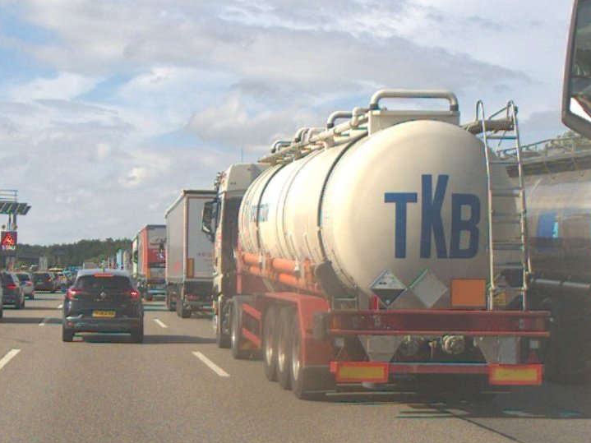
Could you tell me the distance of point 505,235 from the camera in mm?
15136

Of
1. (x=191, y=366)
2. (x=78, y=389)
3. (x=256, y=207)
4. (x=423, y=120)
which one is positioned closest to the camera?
(x=423, y=120)

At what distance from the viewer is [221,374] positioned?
777 inches

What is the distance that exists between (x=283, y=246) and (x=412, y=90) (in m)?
4.52

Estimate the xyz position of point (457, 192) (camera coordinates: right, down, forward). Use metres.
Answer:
(1.76, -0.30, 14.89)

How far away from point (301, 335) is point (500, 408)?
2710mm

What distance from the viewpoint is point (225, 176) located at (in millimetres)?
27771

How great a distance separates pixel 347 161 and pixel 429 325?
7.03ft

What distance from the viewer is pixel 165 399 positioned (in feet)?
52.5

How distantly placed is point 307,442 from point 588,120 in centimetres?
630

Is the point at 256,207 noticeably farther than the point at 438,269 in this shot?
Yes

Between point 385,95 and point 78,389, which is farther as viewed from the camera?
point 78,389

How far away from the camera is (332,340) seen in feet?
51.9

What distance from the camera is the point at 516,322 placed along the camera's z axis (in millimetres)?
14770

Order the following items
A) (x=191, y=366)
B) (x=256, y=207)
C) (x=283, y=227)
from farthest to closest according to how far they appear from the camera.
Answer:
(x=256, y=207)
(x=191, y=366)
(x=283, y=227)

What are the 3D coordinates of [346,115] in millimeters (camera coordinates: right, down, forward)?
(695, -1403, 18722)

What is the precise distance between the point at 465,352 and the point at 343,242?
8.53ft

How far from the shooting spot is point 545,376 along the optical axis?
14784mm

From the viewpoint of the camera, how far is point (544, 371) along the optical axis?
1479 cm

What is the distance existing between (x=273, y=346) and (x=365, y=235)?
498 cm

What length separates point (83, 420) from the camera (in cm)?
1358

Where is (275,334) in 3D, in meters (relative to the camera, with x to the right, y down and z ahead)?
(-0.28, 1.56, 19.34)

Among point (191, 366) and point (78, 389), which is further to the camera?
point (191, 366)
